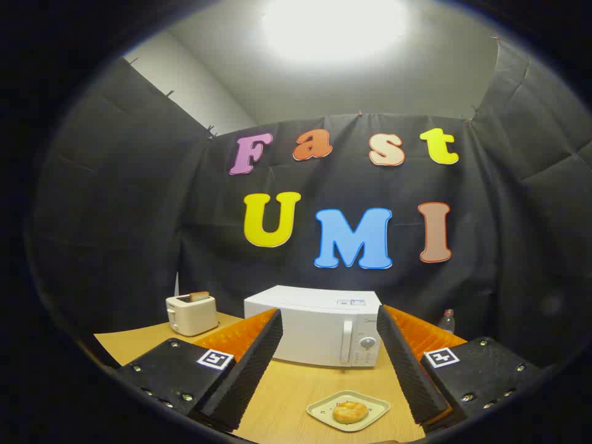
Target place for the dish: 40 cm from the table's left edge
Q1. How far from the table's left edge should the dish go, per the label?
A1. 40 cm

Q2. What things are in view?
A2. Toaster, microwave, dish with food, bottle, colorful letters, black cloth, gripper jaws

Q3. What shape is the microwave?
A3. The microwave is a rectangular box.

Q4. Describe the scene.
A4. A gripper with two jaws faces a wooden-looking table holding a toaster, a microwave and a small dish with food on it. Behind the table, colorful letters hang on a black cloth backdrop under a bright ceiling light.

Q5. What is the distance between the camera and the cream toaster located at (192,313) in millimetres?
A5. 625

